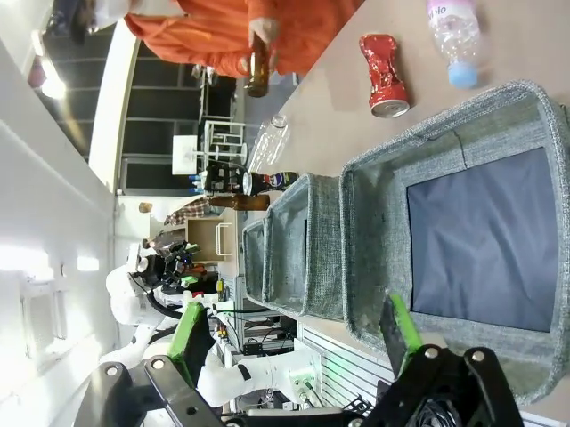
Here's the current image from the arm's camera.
(1) Tell me the distance from the camera to the crushed red can at pixel 385,75.
Options: 2.2in | 7.9in | 15.0in | 4.2in
Solution: 15.0in
(2) Compute the depth of the Can basket at pixel 445,133 in camera coordinates.
Options: 22.0in | 45.0in | 10.8in
Solution: 10.8in
(3) How far into the scene is the point at 126,86, counting from the camera?
Options: 191.6in | 112.0in
Solution: 191.6in
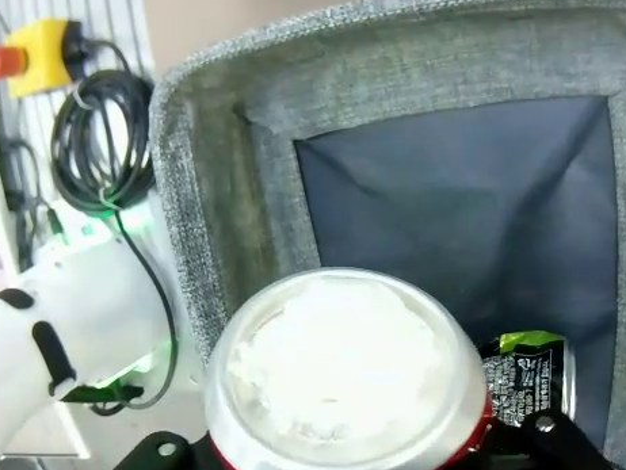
(4) Tell me the distance from the camera to the red can at pixel 350,397.
Options: 5.0in | 3.5in
Solution: 3.5in
(5) Compute the depth of the point at 308,198 in camera coordinates.
Options: 10.5in | 21.7in | 44.5in
Solution: 10.5in
(6) How far into the scene is the point at 315,206, counting from the camera?
Options: 5.2in | 21.4in | 43.3in | 10.5in
Solution: 10.5in
